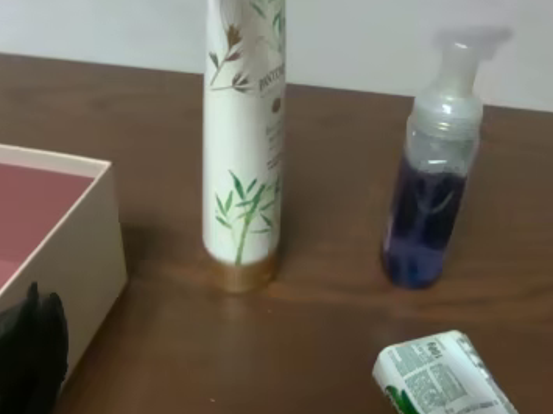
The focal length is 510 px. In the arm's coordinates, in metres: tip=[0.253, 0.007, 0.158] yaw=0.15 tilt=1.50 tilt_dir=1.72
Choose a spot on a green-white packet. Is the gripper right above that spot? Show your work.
Green-white packet: at (433, 378)
Going straight down, the gripper lands: below the picture
Gap right in the picture ≈ 0.065 m
Gap up in the picture ≈ 0.097 m
Picture right, in the arm's axes = (cos(yaw), sin(yaw)) = (cos(0.15), sin(0.15)) = (0.989, 0.149)
Picture up, in the arm's axes = (-sin(yaw), cos(yaw)) = (-0.149, 0.989)
Move = gap right × picture right + gap up × picture up = 0.065 × (0.989, 0.149) + 0.097 × (-0.149, 0.989) = (0.050, 0.106) m
New position = tip + move = (0.253, 0.007) + (0.050, 0.106) = (0.303, 0.113) m
Length of the move = √(0.050² + 0.106²) = 0.117 m
Lined up (within 0.02 m)? 0.117 ≥ 0.02, so no
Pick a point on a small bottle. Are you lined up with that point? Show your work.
Small bottle: at (447, 114)
Going straight down, the gripper lands: below the picture
Gap right in the picture ≈ 0.079 m
Gap up in the picture ≈ 0.202 m
Picture right, in the arm's axes = (cos(yaw), sin(yaw)) = (cos(0.15), sin(0.15)) = (0.989, 0.149)
Picture up, in the arm's axes = (-sin(yaw), cos(yaw)) = (-0.149, 0.989)
Move = gap right × picture right + gap up × picture up = 0.079 × (0.989, 0.149) + 0.202 × (-0.149, 0.989) = (0.048, 0.212) m
New position = tip + move = (0.253, 0.007) + (0.048, 0.212) = (0.301, 0.219) m
Length of the move = √(0.048² + 0.212²) = 0.217 m
Lined up (within 0.02 m)? 0.217 ≥ 0.02, so no
